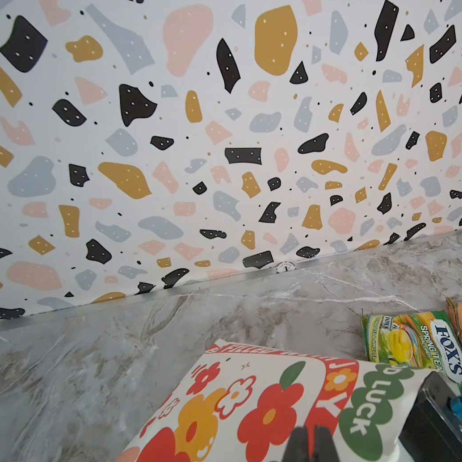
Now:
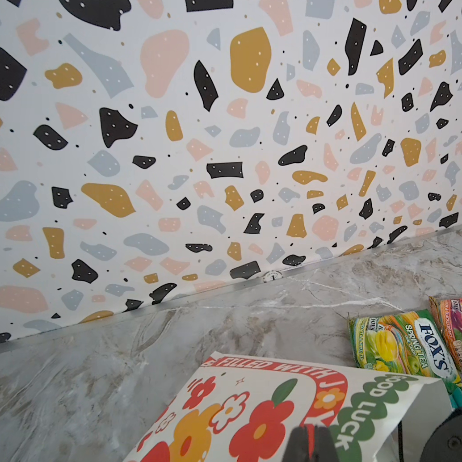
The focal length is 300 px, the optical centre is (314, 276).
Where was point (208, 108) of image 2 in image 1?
[229, 89]
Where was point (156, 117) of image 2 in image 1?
[176, 97]
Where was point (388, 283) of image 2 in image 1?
[404, 281]
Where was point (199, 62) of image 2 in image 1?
[222, 40]
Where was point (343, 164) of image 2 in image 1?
[364, 155]
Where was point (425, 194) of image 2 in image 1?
[447, 191]
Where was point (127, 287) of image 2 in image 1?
[140, 269]
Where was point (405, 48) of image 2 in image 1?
[438, 34]
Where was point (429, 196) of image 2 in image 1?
[451, 194]
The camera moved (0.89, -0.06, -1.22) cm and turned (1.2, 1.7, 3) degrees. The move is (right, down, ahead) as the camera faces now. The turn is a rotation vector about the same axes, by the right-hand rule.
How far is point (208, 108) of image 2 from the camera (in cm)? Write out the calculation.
Same point in image 1: (229, 89)
Lens distortion: small, but non-square pixels can throw off triangulation
Depth by eye: about 39.1 cm
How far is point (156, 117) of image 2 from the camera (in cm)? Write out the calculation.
Same point in image 1: (176, 97)
Lens distortion: small, but non-square pixels can throw off triangulation
Depth by eye: about 37.4 cm
